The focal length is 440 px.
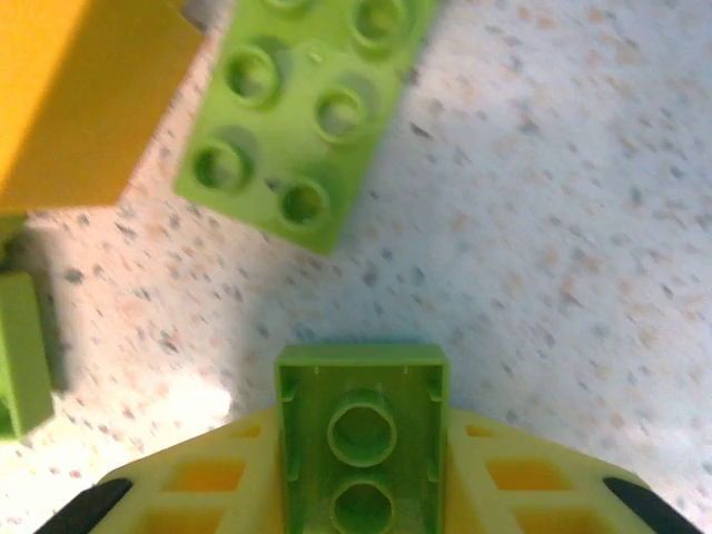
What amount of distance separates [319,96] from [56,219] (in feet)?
0.201

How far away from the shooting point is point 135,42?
0.212 feet

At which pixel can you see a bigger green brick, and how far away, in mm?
[306, 122], 76 mm

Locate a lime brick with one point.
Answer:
[362, 439]

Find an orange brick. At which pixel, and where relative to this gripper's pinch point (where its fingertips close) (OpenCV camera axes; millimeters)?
[78,89], offset (-40, -60, -33)

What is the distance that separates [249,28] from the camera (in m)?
0.073

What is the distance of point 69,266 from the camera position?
9.1 cm

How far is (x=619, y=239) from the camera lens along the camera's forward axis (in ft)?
0.289

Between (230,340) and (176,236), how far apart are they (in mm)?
25

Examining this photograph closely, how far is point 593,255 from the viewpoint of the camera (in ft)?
0.291

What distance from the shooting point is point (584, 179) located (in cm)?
8.6

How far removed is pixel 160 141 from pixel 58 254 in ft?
0.107

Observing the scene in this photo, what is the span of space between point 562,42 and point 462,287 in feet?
0.166

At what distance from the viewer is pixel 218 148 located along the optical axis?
75 millimetres

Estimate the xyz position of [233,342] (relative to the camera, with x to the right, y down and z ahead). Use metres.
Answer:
(-0.027, 0.015, 0.093)

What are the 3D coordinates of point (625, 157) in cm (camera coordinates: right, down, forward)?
(5.3, -2.3, 8.5)

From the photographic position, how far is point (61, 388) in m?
0.096
